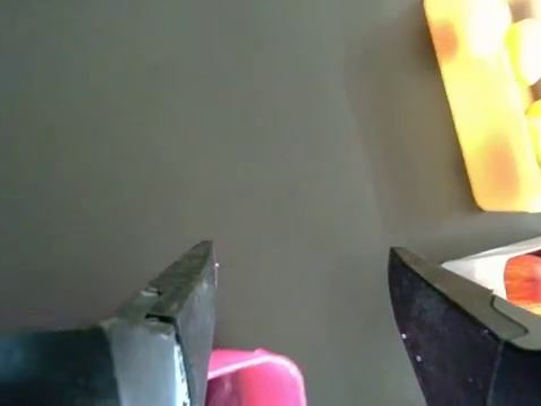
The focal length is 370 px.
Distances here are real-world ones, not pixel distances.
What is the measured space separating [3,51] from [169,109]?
8.9 centimetres

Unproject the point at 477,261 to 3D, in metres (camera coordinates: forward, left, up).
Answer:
(0.308, -0.179, -0.050)

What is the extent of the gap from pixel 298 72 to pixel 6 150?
0.636 feet

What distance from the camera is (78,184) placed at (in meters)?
0.21

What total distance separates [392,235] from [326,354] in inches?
4.32

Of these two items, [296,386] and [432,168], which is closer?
[296,386]

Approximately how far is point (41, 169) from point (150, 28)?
4.34 inches

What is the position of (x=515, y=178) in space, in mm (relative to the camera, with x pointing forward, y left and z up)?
(317, -221, 22)

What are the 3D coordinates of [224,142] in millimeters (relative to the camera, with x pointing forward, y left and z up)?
(249, 30, 41)

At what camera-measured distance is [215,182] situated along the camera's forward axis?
24.3 centimetres

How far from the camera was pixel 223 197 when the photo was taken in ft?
0.80

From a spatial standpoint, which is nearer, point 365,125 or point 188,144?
point 188,144

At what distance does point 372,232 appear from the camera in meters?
0.29

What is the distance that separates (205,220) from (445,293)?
0.601 ft

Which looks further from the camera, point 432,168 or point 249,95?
point 432,168

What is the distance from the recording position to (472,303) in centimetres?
6.6

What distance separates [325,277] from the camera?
10.51 inches

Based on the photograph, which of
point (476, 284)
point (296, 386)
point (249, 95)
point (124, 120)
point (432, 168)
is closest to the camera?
point (476, 284)

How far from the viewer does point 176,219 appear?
0.752 feet

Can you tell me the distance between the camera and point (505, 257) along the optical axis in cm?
28.4

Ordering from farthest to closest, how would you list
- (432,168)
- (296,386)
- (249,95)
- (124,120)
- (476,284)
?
(432,168), (249,95), (124,120), (296,386), (476,284)

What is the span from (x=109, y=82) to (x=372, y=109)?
201 mm

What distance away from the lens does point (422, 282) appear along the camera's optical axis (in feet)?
0.26
